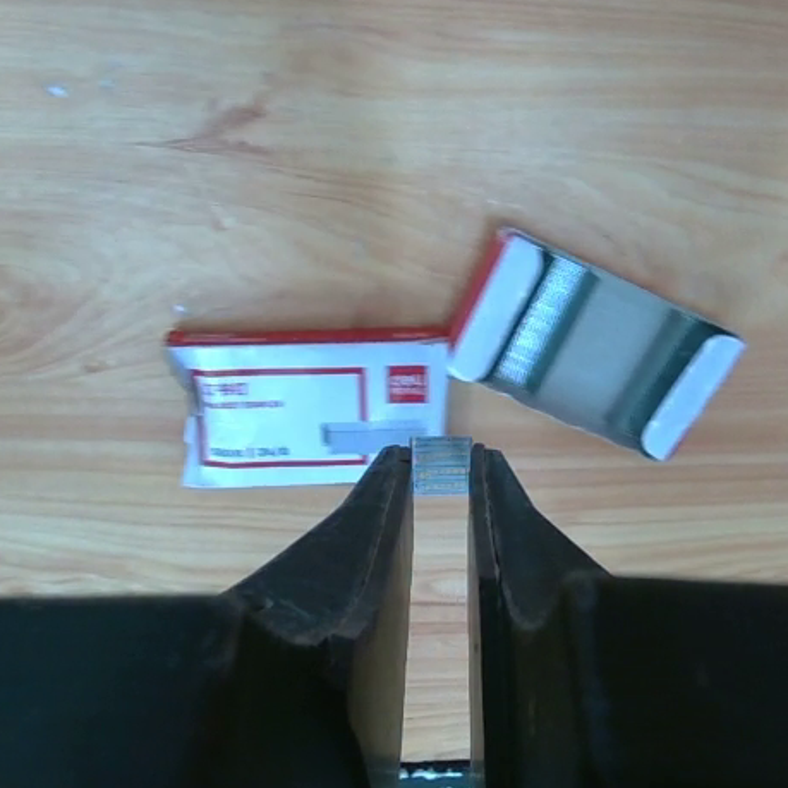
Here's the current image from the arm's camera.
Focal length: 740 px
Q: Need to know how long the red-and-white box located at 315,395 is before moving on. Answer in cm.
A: 6.3cm
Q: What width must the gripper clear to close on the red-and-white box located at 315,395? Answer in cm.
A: 3.9cm
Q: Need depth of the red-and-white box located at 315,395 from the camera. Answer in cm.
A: 18.1cm
